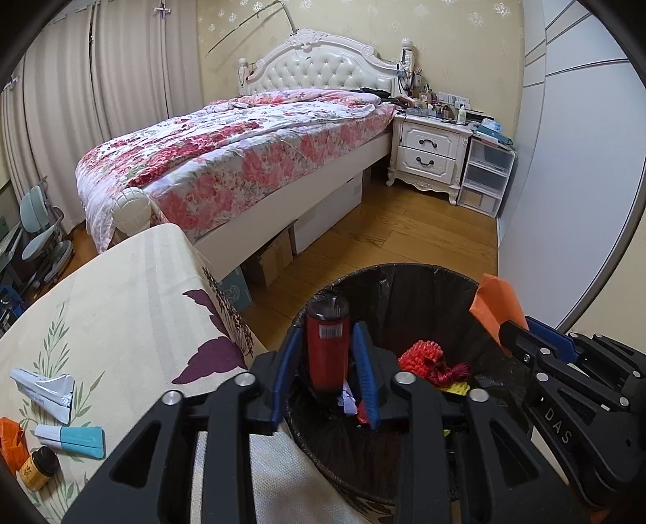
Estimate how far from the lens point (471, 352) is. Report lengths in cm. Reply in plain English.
Estimated at 26.5 centimetres.
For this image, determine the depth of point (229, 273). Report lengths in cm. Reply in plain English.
It's about 80.2 centimetres away.
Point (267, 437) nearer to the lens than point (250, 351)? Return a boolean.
True
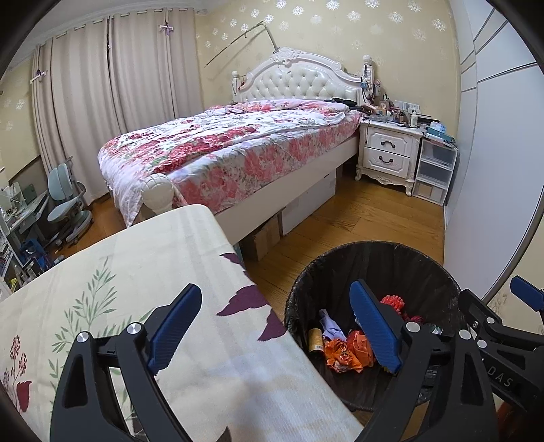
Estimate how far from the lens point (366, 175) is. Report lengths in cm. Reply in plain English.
Estimated at 177.6 centimetres.
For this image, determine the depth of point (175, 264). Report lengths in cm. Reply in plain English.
It's about 22.6 centimetres away.
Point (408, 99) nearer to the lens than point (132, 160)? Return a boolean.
False
